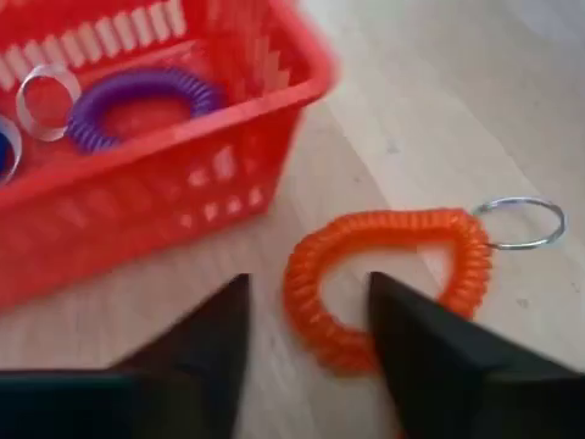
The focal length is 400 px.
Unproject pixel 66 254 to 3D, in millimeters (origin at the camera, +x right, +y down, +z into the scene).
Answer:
(-56, 9, 94)

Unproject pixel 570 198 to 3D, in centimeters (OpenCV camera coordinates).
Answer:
(7.8, -0.6, 11.5)

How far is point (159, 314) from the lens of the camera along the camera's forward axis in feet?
0.334

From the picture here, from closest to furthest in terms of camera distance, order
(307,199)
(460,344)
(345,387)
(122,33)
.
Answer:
(460,344)
(345,387)
(307,199)
(122,33)

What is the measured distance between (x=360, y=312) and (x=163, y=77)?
0.098 meters

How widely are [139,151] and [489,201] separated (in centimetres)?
9.5

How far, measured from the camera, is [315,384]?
0.299ft

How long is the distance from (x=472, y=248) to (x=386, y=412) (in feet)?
0.156

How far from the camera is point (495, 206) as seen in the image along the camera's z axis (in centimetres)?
11.4

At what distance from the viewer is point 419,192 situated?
11.7 cm

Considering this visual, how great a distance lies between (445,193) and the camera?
0.383ft

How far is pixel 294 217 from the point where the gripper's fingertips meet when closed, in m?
0.020

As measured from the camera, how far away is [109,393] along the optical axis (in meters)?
0.034

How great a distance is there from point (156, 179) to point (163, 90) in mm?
62

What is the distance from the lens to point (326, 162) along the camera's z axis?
0.122 meters

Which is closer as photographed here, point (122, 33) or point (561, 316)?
point (561, 316)

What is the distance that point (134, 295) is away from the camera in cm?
10.4

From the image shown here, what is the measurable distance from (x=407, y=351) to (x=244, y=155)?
5.4 centimetres

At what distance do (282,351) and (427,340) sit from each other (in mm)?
36

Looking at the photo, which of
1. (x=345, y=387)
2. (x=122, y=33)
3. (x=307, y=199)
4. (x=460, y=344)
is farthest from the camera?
(x=122, y=33)

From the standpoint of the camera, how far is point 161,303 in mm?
103

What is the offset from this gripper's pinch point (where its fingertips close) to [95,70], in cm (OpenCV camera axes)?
(-7.7, -7.4, 3.0)

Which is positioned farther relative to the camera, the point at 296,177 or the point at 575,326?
the point at 296,177

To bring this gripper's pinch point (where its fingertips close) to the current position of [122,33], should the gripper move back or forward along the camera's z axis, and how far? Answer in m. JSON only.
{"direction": "forward", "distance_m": 0.030}

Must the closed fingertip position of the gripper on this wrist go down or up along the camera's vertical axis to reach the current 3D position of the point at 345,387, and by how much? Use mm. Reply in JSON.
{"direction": "down", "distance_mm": 20}

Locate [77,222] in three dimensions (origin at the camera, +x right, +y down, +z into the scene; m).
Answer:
(-0.048, 0.001, 0.085)
